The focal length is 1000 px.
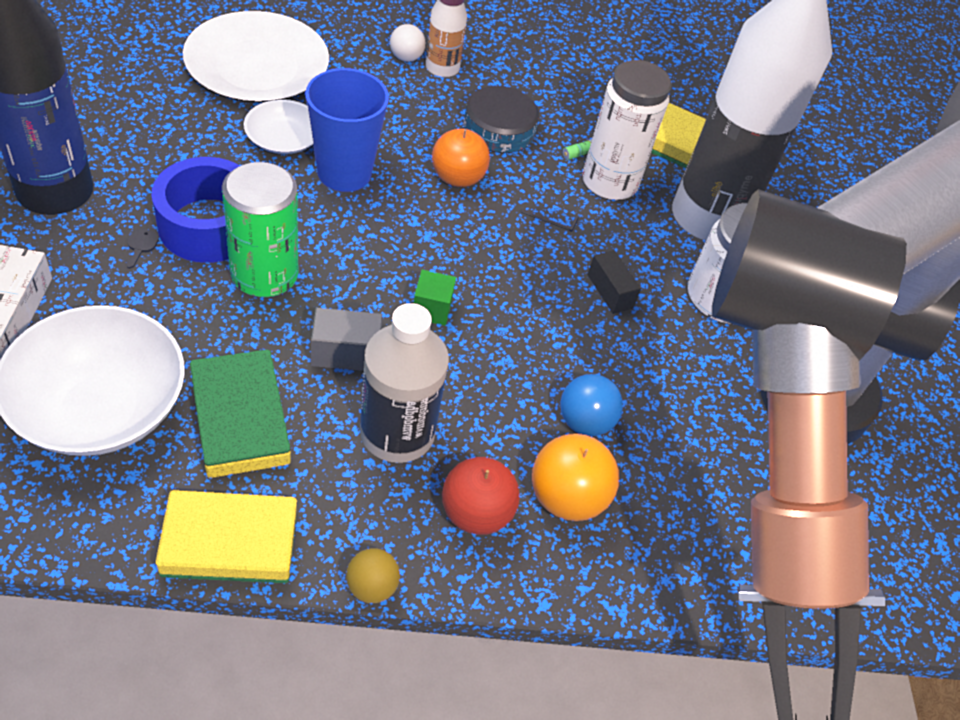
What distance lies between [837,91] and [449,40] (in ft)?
1.714

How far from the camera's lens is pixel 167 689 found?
157.4cm

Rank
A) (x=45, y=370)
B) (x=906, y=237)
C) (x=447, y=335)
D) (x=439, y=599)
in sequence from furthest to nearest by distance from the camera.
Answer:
(x=447, y=335), (x=45, y=370), (x=439, y=599), (x=906, y=237)

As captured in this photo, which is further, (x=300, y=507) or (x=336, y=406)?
(x=336, y=406)

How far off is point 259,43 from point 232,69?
0.059 meters

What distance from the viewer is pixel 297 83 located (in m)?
1.165

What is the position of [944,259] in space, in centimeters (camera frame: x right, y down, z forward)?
(35.1, -7.6, 76.0)

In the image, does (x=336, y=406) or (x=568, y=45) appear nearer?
(x=336, y=406)

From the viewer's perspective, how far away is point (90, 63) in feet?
3.787

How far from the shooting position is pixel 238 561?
790 mm

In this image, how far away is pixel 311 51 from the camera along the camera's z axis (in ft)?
3.940

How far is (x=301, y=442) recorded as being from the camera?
35.10 inches

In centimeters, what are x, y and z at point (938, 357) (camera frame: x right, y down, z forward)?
(48.2, -0.3, 105.7)

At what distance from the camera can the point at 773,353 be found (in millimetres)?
626

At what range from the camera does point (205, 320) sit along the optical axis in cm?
95.8

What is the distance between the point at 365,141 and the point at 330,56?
0.250 metres

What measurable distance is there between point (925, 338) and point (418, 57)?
68.7 centimetres
